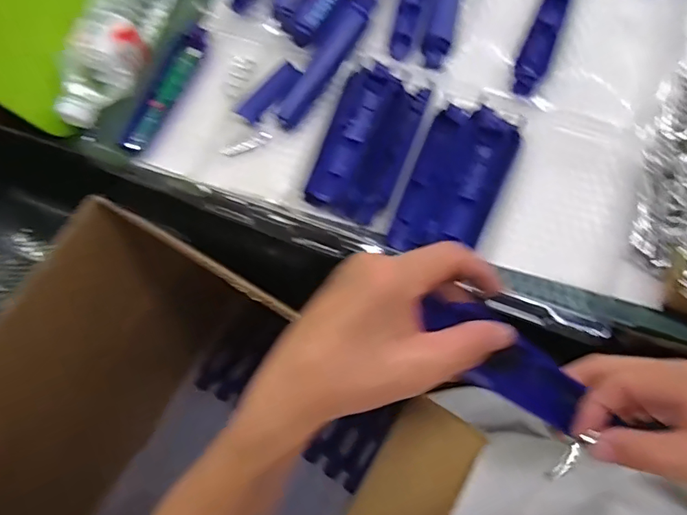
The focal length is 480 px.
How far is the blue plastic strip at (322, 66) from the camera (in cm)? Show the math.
Edges: (362, 8), (280, 127)
Physical span ≈ 15.8 cm
Apparent span = √((362 - 280)² + (127 - 8)²) = 145 px
Depth = focal length × physical span / apparent span = 480 × 15.8 / 145 = 52.3 cm
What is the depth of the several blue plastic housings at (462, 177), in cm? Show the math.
Edges: (481, 105), (422, 245)
Physical span ≈ 15.2 cm
Apparent span = √((481 - 422)² + (245 - 105)²) = 152 px
Depth = focal length × physical span / apparent span = 480 × 15.2 / 152 = 48.0 cm
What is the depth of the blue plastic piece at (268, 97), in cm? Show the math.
Edges: (243, 119), (296, 68)
Physical span ≈ 8.2 cm
Apparent span = √((296 - 243)² + (119 - 68)²) = 74 px
Depth = focal length × physical span / apparent span = 480 × 8.2 / 74 = 53.2 cm
